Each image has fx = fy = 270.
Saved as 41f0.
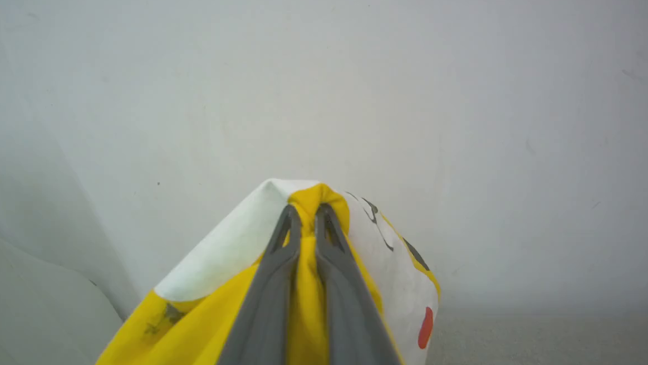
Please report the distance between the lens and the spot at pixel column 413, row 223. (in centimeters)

49.5 centimetres

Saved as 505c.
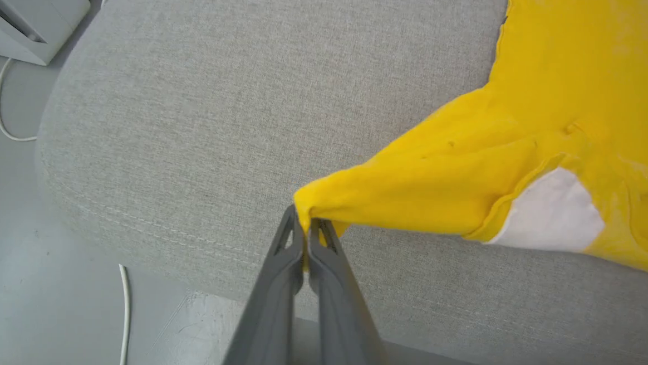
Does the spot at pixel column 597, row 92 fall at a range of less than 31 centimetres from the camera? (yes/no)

yes

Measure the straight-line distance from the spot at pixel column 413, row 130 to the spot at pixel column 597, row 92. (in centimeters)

13.8 centimetres

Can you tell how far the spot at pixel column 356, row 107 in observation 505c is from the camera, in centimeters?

18.0 centimetres

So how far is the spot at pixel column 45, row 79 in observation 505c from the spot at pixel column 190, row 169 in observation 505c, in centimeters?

78.0 centimetres

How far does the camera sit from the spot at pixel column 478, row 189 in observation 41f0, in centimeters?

44.5 centimetres

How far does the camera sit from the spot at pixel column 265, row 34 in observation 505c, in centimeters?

19.3 centimetres

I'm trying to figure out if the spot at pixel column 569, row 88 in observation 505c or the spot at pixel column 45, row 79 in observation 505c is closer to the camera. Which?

the spot at pixel column 569, row 88 in observation 505c

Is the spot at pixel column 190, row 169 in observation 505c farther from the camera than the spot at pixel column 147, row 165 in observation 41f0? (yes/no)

no

